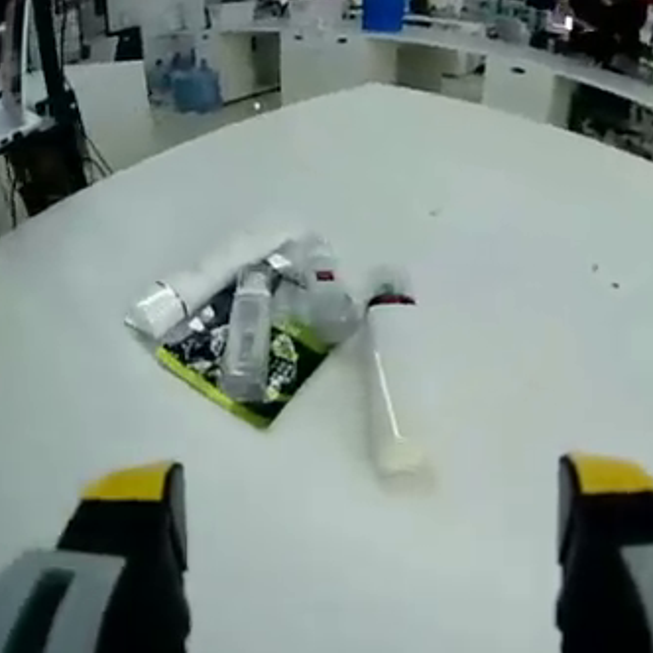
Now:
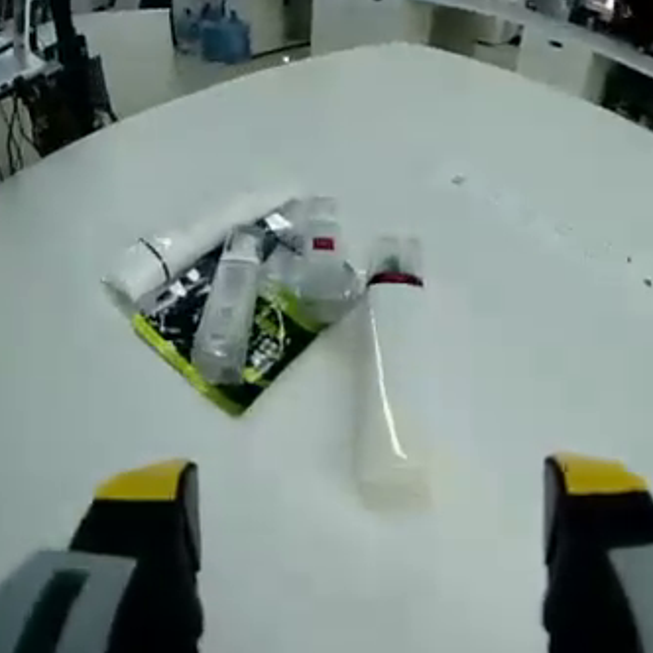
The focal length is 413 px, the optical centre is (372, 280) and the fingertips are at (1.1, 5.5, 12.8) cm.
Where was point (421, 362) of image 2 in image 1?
[420, 367]
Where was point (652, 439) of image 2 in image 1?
[645, 423]
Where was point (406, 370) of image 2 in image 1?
[406, 377]
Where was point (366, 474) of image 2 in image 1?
[382, 467]
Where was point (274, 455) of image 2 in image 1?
[298, 460]
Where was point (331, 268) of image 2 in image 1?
[333, 297]
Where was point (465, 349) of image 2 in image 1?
[458, 357]
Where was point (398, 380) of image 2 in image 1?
[402, 383]
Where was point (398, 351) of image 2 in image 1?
[398, 361]
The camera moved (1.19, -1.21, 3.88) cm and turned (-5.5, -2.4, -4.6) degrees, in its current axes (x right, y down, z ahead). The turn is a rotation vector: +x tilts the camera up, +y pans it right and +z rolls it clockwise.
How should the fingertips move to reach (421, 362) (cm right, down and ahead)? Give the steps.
In image 1: (420, 367)
Lens distortion: small
Without the rotation = (420, 367) rotated by (5.5, 2.4, 4.6) degrees = (431, 331)
Parallax in y = 331 - 362 = -31 px
Pixels from centre = 331 - 280 = 51 px
Depth = (focal length * move down - pixels from centre * move ahead) / parallax = (413 * (-1.21) - 51 * 3.88) / (-31) = (-499.73 - 197.88) / (-31) = -697.61 / (-31) = 22.5 cm
Right of the camera = (x - centre x) * depth / focal length = (421 - 372) * 22.5 / 413 = 2.7 cm
Down from the camera = (y - centre y) * depth / focal length = (362 - 280) * 22.5 / 413 = 4.5 cm
From the fingertips = (right, down, depth) - fingertips = (2.7, 4.5, 22.5) - (1.1, 5.5, 12.8) = (1.6, -1.0, 9.7) cm
Between the fingers? no
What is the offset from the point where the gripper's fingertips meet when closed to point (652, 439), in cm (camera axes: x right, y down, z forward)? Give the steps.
In image 1: (645, 423)
Lens distortion: too large to triangulate
Estimated depth: about 22.2 cm
Right of the camera: about 19.4 cm
Down from the camera: about 11.0 cm
From the fingertips = (right, down, depth) - fingertips = (19.4, 11.0, 22.2) - (1.1, 5.5, 12.8) = (18.3, 5.5, 9.4) cm
Between the fingers? no
